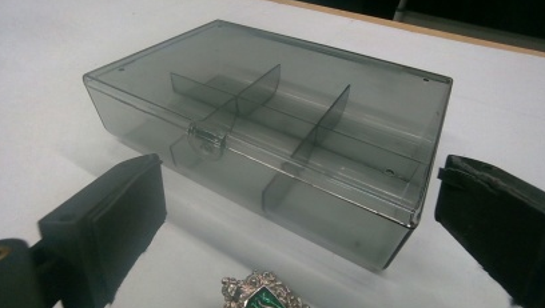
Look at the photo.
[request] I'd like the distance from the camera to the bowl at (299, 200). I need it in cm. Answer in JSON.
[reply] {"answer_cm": null}
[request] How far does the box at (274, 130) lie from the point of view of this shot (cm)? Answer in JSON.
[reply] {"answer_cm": 21.2}
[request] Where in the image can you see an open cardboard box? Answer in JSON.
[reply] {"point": null}
